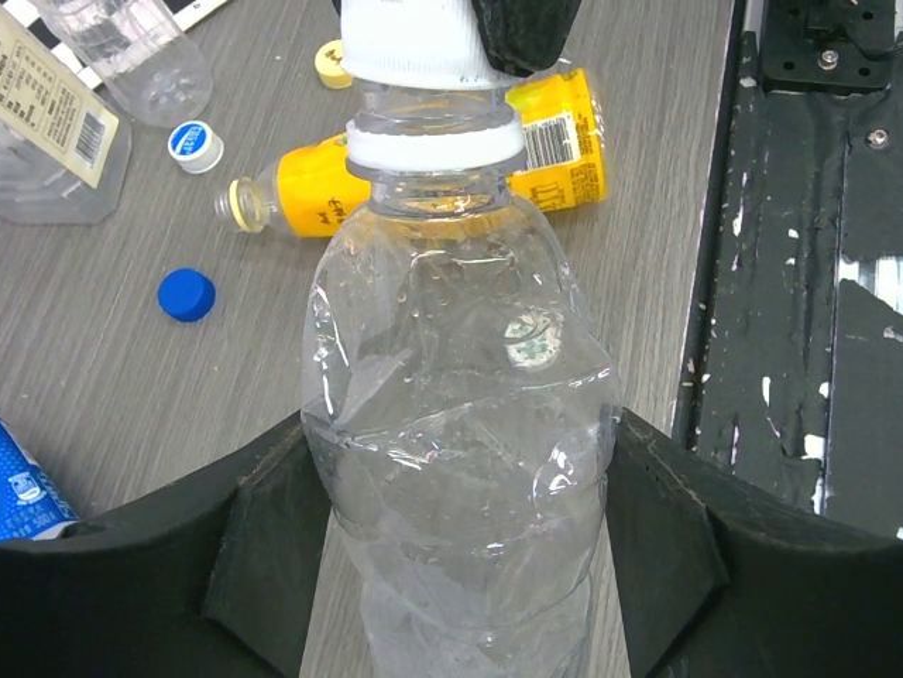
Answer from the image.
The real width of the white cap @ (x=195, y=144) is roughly 34 millimetres.
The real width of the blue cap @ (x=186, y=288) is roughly 33 millimetres.
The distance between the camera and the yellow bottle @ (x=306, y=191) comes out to 318 millimetres.
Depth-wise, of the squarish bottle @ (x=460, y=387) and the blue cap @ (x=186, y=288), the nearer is the squarish bottle.
